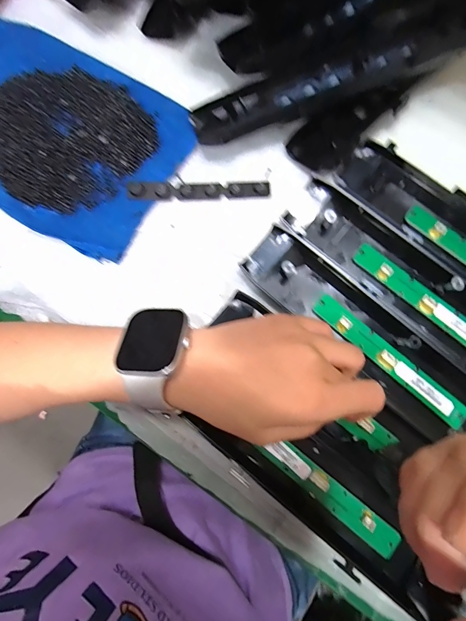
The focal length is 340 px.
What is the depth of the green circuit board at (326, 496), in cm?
24.7
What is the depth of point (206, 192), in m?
0.298
